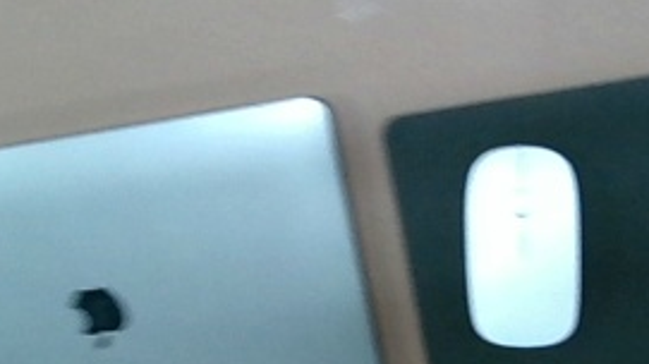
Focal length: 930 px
Q: Which object is smaller, the white mouse or the laptop, in terms of real physical size?
A: white mouse
Q: hey, in this photo is the laptop on the left or right side of the white mouse?
A: left
Q: To reach the laptop, which vertical direction in the picture must the white mouse travel?
A: down
